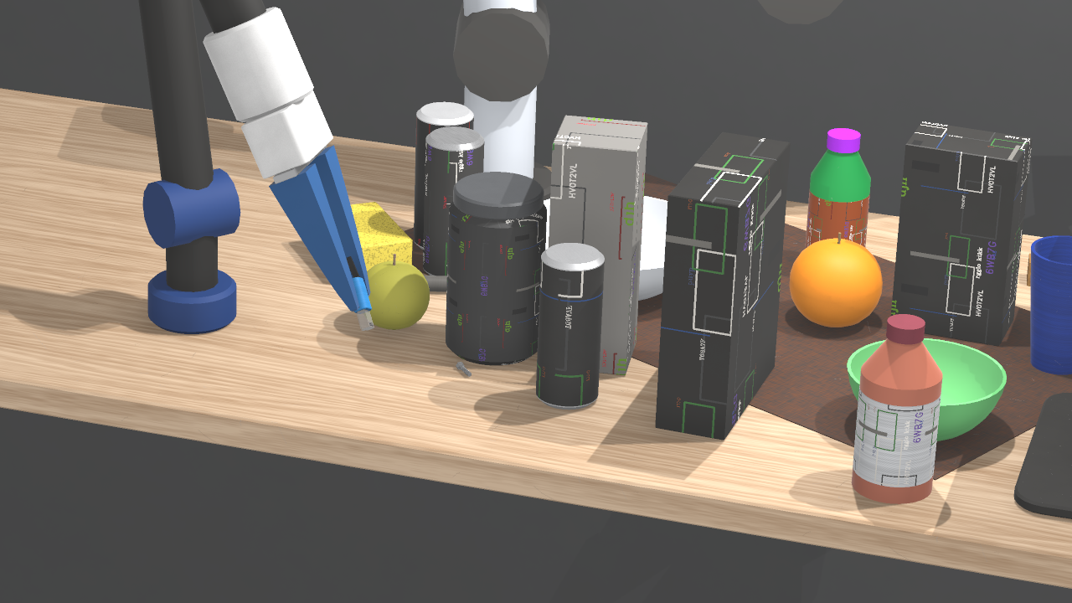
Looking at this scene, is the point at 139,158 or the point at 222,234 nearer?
the point at 222,234

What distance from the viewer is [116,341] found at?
287.4cm

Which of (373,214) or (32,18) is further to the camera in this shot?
(32,18)

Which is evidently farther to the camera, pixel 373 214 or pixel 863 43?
pixel 863 43

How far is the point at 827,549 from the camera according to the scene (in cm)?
369.2

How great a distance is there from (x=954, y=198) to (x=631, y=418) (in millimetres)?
363

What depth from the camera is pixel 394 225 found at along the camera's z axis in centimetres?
303.2

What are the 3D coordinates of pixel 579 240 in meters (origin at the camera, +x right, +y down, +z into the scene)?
(0.037, -0.052, 2.800)

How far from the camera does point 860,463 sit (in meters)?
2.648

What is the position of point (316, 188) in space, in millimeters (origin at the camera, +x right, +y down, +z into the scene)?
(-174, -90, 2608)

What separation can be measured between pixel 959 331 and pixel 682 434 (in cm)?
32.8

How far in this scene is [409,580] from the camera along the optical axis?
3.868 meters

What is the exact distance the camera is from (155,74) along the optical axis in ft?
9.314

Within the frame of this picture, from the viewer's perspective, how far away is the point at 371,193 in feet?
10.516

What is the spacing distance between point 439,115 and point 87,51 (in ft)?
2.683

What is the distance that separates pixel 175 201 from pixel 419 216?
0.301m

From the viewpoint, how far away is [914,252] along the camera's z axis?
291.9 centimetres
